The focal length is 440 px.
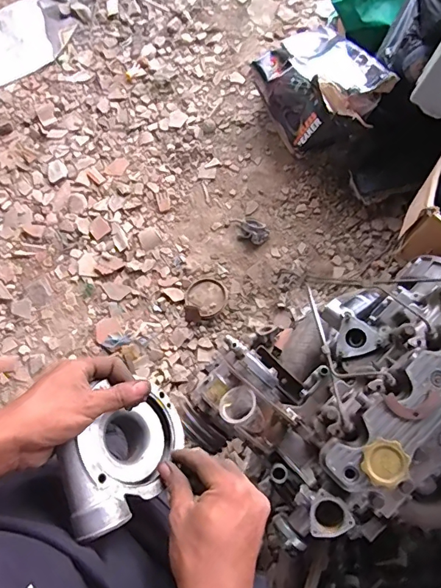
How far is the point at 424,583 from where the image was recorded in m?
0.896

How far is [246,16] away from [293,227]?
0.933 metres

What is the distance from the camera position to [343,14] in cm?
146.6

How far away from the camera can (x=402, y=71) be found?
4.260ft

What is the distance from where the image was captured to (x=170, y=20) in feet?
5.921

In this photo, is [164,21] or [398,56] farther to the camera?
[164,21]

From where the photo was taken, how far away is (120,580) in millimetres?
349

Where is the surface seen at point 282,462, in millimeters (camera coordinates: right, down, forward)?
(128, 345, 893)

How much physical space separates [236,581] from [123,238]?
4.356 ft

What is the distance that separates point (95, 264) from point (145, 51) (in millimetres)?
917

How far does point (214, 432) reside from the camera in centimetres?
84.9

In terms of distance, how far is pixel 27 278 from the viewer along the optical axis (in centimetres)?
150.4

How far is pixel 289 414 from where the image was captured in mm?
900

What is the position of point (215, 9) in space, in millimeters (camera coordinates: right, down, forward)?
(-21, -1174, 1803)

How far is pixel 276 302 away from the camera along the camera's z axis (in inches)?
57.93

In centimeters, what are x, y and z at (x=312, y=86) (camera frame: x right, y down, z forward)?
(29.1, -66.1, 138.8)

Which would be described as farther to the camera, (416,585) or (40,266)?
(40,266)

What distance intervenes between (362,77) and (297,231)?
51.7cm

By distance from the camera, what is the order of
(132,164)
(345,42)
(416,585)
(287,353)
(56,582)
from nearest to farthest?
1. (56,582)
2. (416,585)
3. (287,353)
4. (345,42)
5. (132,164)

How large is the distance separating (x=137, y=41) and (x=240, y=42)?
1.374 feet

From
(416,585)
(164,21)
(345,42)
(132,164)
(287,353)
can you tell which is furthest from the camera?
(164,21)

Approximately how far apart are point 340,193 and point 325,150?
6.60 inches

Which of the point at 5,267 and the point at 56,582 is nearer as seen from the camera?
the point at 56,582
